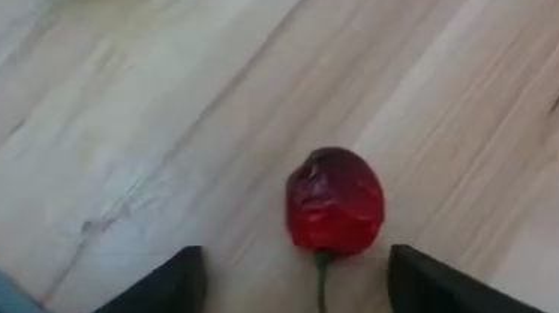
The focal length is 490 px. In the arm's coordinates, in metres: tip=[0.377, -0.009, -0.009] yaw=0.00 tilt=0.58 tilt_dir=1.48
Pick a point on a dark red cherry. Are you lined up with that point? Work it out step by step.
Dark red cherry: pixel (334, 202)
Where the gripper would land: (292, 269)
Error right in the picture: about 0.007 m
Error up in the picture: about 0.012 m
Picture right, in the arm's axes = (cos(yaw), sin(yaw)) = (cos(0.00), sin(0.00)) = (1.000, 0.000)
Picture up, in the arm's axes = (-sin(yaw), cos(yaw)) = (0.000, 1.000)
Move = error right * picture right + error up * picture up = 0.007 * (1.000, 0.000) + 0.012 * (0.000, 1.000) = (0.007, 0.012) m
Target = tip + move = (0.377, -0.009) + (0.007, 0.012) = (0.384, 0.003) m
Distance to move = sqrt(0.007^2 + 0.012^2) = 0.014 m
Lined up (within 0.02 m)? 0.014 < 0.02, so yes
